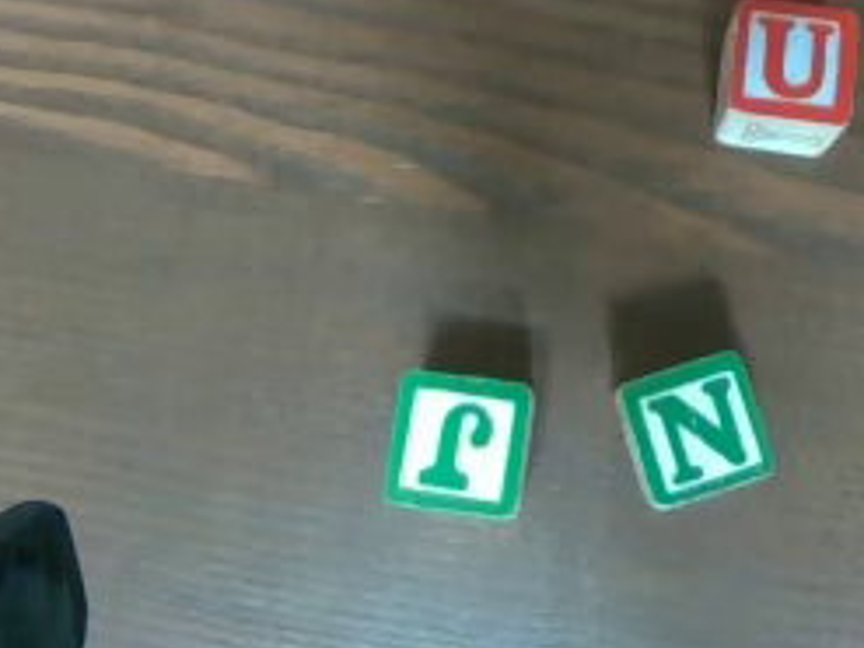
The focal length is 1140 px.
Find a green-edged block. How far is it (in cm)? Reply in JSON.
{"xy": [694, 418], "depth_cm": 25.7}
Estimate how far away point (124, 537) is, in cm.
27.8
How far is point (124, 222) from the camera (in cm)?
29.7
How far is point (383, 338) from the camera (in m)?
0.291
